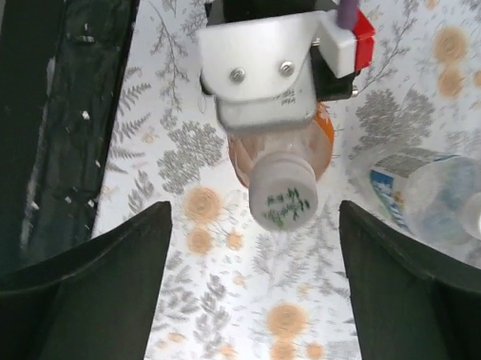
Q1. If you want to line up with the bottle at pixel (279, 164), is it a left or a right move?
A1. right

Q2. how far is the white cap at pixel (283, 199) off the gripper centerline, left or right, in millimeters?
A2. right 12 mm

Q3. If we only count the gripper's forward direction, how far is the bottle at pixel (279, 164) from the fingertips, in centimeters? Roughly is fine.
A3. roughly 2 cm

